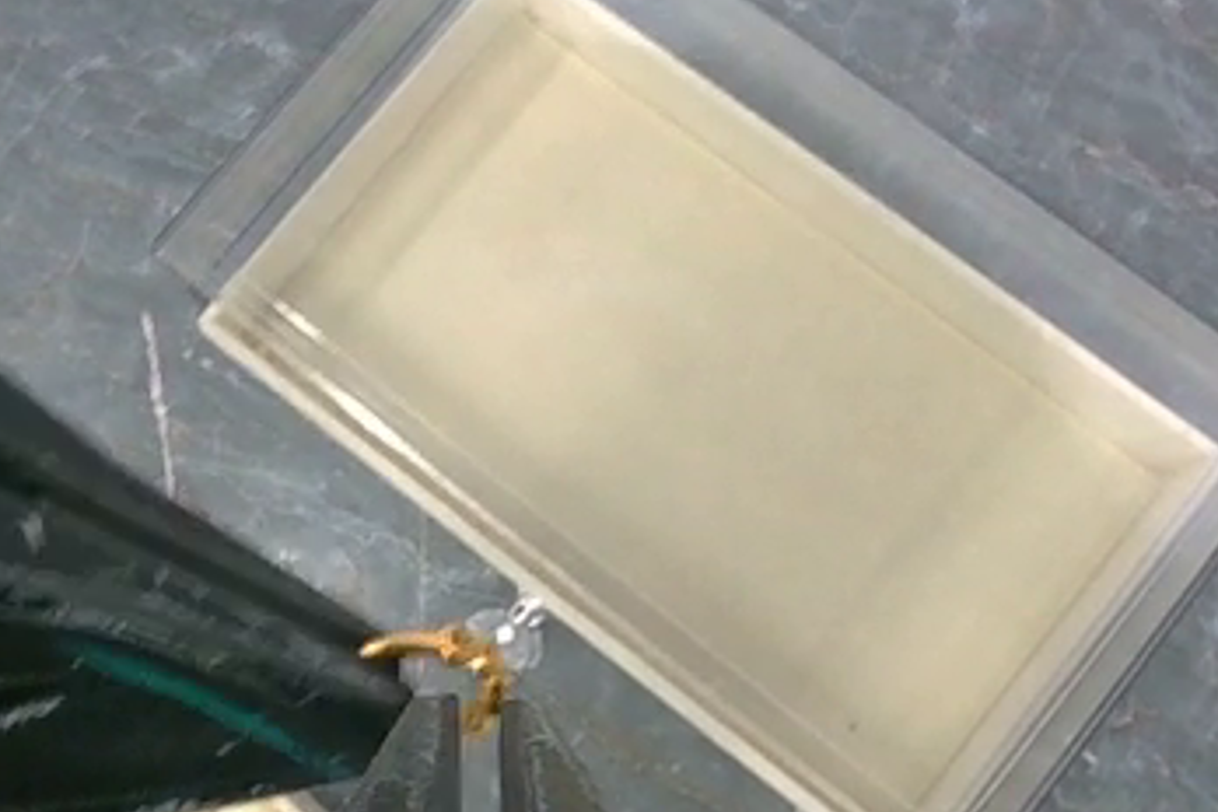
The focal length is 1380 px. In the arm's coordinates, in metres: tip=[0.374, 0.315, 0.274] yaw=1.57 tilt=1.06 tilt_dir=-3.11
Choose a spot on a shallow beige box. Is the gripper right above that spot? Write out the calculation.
Shallow beige box: at (827, 470)
Spot straight below the gripper: (552, 773)
Gap right in the picture ≈ 0.076 m
Gap up in the picture ≈ 0.077 m
Picture right, in the arm's axes = (cos(yaw), sin(yaw)) = (cos(1.57), sin(1.57)) = (0.001, 1.000)
Picture up, in the arm's axes = (-sin(yaw), cos(yaw)) = (-1.000, 0.001)
Move = gap right * picture right + gap up * picture up = 0.076 * (0.001, 1.000) + 0.077 * (-1.000, 0.001) = (-0.077, 0.076) m
New position = tip + move = (0.374, 0.315) + (-0.077, 0.076) = (0.297, 0.391) m
Distance to move = sqrt((-0.077)^2 + 0.076^2) = 0.108 m
Lined up (within 0.02 m)? 0.108 >= 0.02, so no
